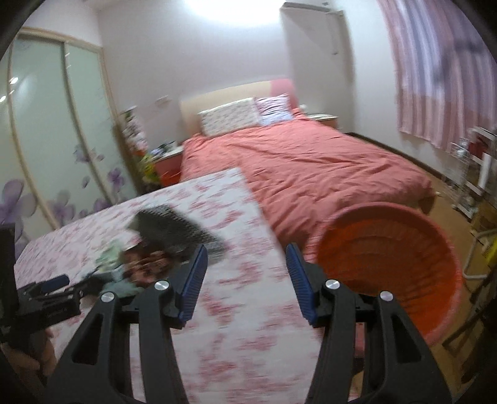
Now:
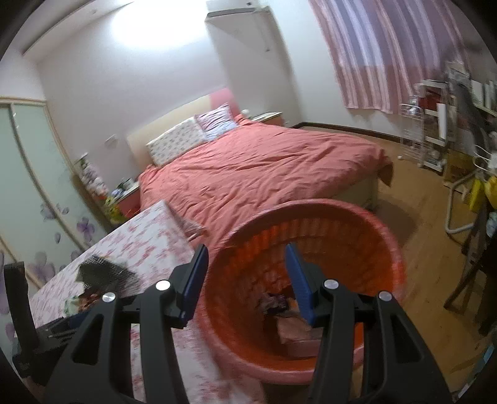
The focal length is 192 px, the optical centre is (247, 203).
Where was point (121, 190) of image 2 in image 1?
[162, 151]
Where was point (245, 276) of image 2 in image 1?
[328, 261]
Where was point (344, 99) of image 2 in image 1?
[399, 121]
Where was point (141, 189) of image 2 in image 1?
[185, 154]
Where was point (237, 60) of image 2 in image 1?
[304, 55]
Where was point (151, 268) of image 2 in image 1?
[241, 234]
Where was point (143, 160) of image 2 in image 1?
[191, 127]
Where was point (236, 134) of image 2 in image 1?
[292, 126]
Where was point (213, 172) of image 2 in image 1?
[267, 156]
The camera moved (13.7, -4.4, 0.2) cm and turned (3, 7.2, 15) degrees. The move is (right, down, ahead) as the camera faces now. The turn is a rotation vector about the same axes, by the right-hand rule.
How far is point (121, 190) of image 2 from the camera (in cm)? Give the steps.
Match in image 1: (162, 151)
Lens distortion: too large to triangulate
Depth by eye: about 194.1 cm
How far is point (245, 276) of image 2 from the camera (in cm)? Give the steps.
Match in image 1: (328, 261)
Lens distortion: too large to triangulate
Depth by eye: about 32.7 cm
